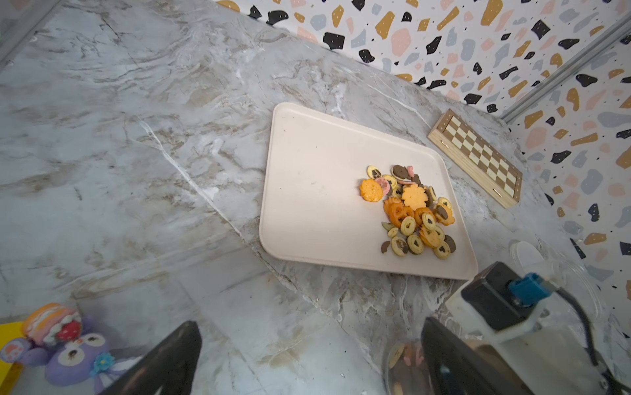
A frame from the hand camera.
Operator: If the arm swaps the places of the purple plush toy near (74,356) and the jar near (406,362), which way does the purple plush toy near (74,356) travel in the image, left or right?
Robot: right
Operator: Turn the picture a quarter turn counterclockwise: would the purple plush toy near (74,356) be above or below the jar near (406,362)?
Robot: below
